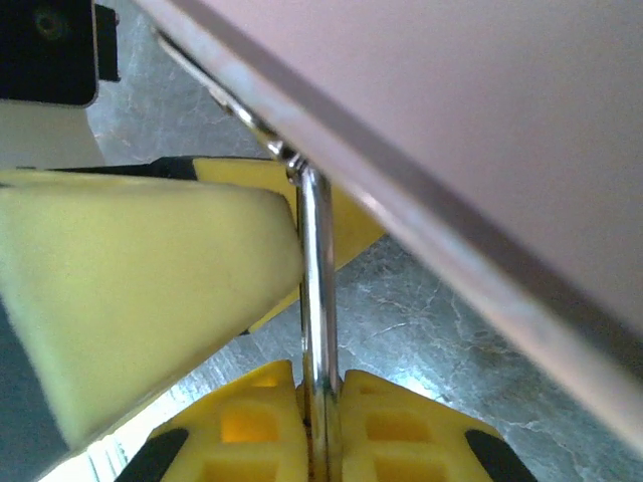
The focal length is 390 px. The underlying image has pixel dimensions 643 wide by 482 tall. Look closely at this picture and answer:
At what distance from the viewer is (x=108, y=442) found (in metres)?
0.293

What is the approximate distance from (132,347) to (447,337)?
106 mm

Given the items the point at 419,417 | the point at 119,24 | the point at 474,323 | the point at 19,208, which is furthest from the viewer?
the point at 119,24

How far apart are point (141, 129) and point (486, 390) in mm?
264

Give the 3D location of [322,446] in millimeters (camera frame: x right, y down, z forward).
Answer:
(-1, 33, 62)

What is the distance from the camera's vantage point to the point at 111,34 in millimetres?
126

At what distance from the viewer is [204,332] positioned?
0.179ft

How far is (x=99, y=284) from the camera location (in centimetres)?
5.0

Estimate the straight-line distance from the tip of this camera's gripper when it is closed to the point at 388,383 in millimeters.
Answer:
19

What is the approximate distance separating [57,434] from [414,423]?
0.054 meters

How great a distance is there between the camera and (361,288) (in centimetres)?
15.4

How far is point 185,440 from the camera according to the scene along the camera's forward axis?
6.1 cm

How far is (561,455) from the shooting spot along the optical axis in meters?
0.110

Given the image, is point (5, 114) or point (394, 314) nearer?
point (5, 114)

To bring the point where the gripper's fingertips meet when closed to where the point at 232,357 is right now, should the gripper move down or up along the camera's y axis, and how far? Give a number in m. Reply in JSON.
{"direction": "down", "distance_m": 0.027}

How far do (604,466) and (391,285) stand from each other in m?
0.078

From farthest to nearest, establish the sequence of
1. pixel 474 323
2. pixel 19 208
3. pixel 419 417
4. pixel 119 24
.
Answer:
1. pixel 119 24
2. pixel 474 323
3. pixel 419 417
4. pixel 19 208

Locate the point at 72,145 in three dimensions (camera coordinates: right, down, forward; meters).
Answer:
(-0.074, -0.027, 0.114)

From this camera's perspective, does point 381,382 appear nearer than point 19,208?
No

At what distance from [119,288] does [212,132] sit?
0.184 metres

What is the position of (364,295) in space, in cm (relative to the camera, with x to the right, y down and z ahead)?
(1.5, 2.3, 15.3)

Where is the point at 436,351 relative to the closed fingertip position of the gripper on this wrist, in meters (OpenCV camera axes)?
(0.038, 0.004, 0.041)

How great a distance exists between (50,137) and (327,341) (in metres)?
0.099

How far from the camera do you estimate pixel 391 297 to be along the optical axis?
0.146m

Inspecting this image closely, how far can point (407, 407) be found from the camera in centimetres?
7.1

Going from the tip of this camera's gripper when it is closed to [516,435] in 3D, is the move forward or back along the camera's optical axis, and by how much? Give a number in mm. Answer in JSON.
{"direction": "forward", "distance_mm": 24}

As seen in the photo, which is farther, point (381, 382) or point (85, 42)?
point (85, 42)
